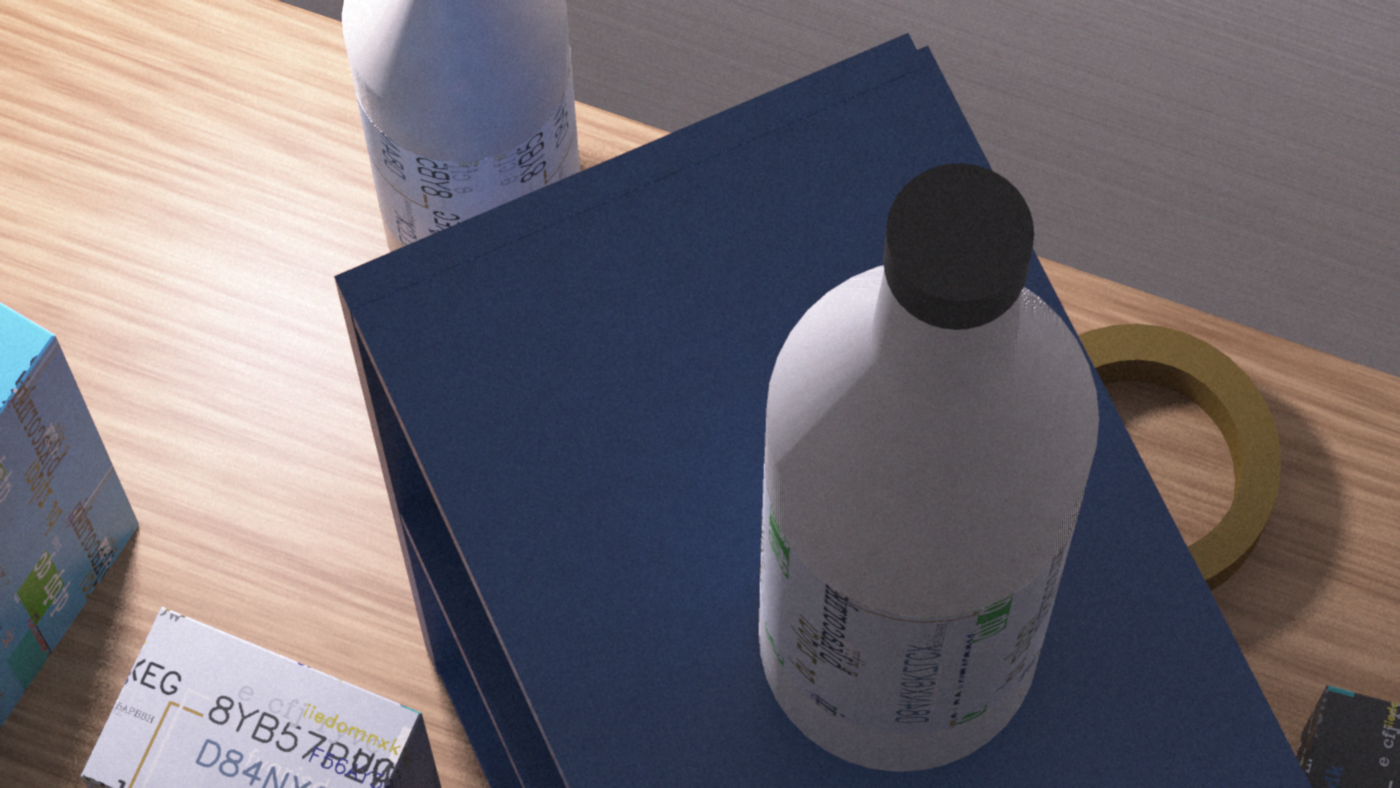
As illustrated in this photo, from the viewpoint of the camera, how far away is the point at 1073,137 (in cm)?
198.3

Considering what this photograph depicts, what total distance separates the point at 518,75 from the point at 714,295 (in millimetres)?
252

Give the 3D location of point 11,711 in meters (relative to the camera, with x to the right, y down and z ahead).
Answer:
(-0.251, 0.116, 1.521)

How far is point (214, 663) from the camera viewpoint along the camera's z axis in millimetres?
1367

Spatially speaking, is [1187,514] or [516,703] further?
[1187,514]

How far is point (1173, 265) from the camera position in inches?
82.08

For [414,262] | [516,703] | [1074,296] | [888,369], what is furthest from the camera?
[1074,296]

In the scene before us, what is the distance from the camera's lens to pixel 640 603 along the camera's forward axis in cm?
113.2

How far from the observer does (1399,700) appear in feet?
4.990

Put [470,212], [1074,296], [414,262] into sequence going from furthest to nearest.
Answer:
[1074,296] > [470,212] > [414,262]

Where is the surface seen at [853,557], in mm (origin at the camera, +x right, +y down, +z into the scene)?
(35, 37, 945)

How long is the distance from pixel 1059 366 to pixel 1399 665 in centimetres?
62.9

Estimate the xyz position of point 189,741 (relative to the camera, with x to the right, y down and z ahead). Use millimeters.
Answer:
(-166, 113, 1358)

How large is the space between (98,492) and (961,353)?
2.185ft

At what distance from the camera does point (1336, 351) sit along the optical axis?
6.932 feet

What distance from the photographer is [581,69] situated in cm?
212.4

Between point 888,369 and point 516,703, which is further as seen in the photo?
point 516,703

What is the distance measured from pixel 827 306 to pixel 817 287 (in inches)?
8.44

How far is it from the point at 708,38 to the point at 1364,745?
2.265 feet

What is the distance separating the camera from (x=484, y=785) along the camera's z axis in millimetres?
1512

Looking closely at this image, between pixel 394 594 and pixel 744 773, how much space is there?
43.8 cm

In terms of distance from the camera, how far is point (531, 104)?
1.409m

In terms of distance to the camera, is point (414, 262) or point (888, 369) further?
point (414, 262)
